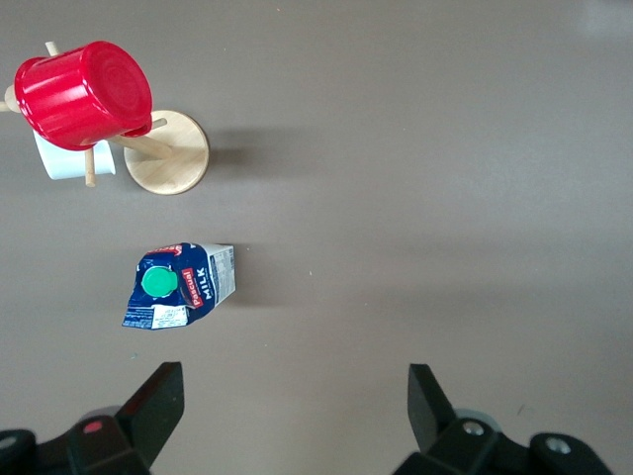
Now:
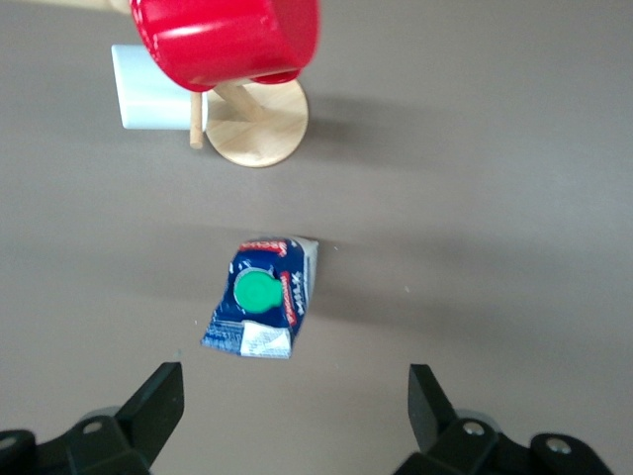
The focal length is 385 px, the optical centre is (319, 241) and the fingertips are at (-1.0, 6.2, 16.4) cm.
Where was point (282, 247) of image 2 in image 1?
[178, 249]
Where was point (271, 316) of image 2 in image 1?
[172, 298]
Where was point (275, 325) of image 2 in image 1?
[175, 304]
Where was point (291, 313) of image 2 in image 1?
[196, 297]
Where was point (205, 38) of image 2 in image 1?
[65, 118]
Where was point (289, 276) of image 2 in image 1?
[194, 271]
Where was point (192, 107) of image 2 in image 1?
[85, 159]
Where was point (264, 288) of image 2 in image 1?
[164, 279]
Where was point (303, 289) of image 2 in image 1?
[209, 281]
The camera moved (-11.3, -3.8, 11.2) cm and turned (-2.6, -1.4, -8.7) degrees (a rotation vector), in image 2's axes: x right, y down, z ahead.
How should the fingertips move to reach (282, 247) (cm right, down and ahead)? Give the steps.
In image 1: (178, 249)
Lens distortion: small
Corrected for the turn = (178, 249) rotated by (2.6, 1.4, 8.7) degrees = (190, 211)
Disparity in x = 190 - 282 = -92 px
Pixels from centre = 190 - 319 = -129 px
Depth = (focal length * move right - pixels from centre * move ahead) / disparity = (385 * (-11.3) - (-129) * 11.2) / (-92) = (-4350.5 - (-1444.8)) / (-92) = -2905.7 / (-92) = 31.6 cm
Right of the camera = (x - centre x) * depth / focal length = (282 - 319) * 31.6 / 385 = -3.0 cm
Down from the camera = (y - centre y) * depth / focal length = (247 - 241) * 31.6 / 385 = 0.5 cm
From the fingertips = (right, down, depth) - fingertips = (-3.0, 0.5, 31.6) - (-1.0, 6.2, 16.4) = (-2.0, -5.7, 15.2) cm
Between the fingers? no
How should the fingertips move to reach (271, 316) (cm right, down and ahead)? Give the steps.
In image 1: (172, 298)
Lens distortion: small
Corrected for the turn = (172, 298) rotated by (2.6, 1.4, 8.7) degrees = (178, 258)
Disparity in x = 178 - 271 = -93 px
Pixels from centre = 178 - 319 = -141 px
Depth = (focal length * move right - pixels from centre * move ahead) / disparity = (385 * (-11.3) - (-141) * 11.2) / (-93) = (-4350.5 - (-1579.2)) / (-93) = -2771.3 / (-93) = 29.8 cm
Right of the camera = (x - centre x) * depth / focal length = (271 - 319) * 29.8 / 385 = -3.7 cm
Down from the camera = (y - centre y) * depth / focal length = (316 - 241) * 29.8 / 385 = 5.8 cm
From the fingertips = (right, down, depth) - fingertips = (-3.7, 5.8, 29.8) - (-1.0, 6.2, 16.4) = (-2.7, -0.4, 13.4) cm
Between the fingers? no
